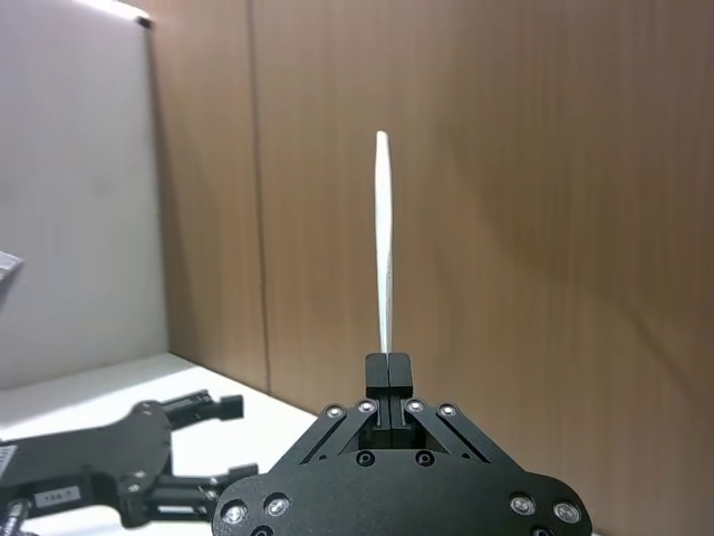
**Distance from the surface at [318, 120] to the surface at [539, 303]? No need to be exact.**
31 centimetres

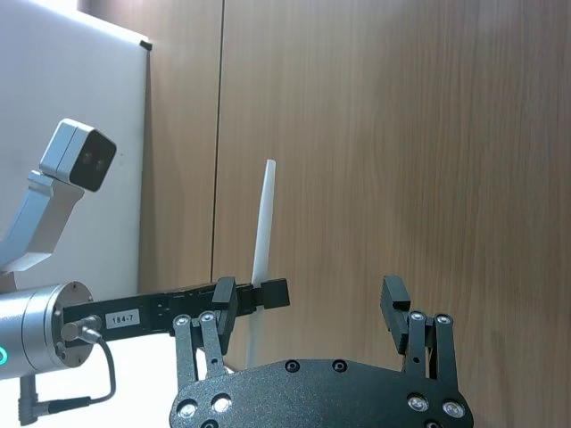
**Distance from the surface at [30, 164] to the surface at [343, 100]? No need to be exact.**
68 centimetres

